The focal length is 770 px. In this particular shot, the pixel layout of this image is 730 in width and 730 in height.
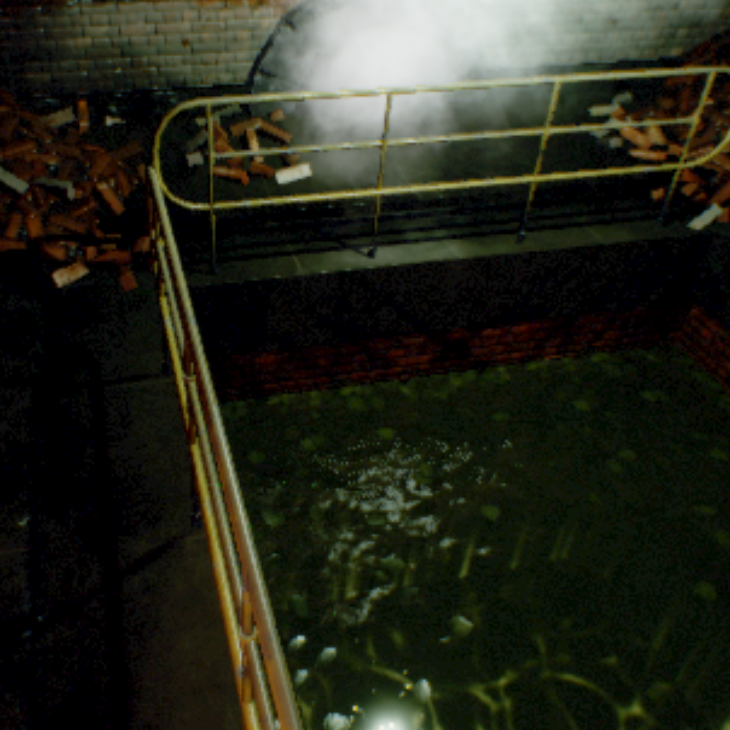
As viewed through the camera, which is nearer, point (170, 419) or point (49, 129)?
point (170, 419)

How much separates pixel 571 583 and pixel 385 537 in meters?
2.60

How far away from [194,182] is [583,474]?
5.03 metres

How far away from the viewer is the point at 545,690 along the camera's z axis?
8685 millimetres

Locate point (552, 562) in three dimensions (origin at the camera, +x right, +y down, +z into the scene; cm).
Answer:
(207, 225, 938)

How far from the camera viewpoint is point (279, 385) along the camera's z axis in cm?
647

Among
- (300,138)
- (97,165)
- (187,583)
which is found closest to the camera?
(187,583)

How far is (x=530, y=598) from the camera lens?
30.3 ft

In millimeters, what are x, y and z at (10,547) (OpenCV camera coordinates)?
(-1656, 848, 3414)

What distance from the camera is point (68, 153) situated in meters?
6.11

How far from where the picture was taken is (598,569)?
9.38 metres

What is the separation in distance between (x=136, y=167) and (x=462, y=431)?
12.6 ft

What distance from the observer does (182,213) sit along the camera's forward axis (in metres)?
6.17

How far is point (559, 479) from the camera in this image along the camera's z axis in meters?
8.48

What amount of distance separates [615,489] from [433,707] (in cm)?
302

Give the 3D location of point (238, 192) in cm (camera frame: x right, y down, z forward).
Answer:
(-112, -149, 653)

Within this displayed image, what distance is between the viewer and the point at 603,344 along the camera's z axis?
741cm

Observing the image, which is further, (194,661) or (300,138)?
(300,138)

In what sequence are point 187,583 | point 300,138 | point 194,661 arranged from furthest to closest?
point 300,138 → point 187,583 → point 194,661

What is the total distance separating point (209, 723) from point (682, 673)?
21.6ft

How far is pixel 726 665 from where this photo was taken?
301 inches

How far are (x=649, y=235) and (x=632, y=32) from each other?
2.67m

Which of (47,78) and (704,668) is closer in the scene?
(47,78)
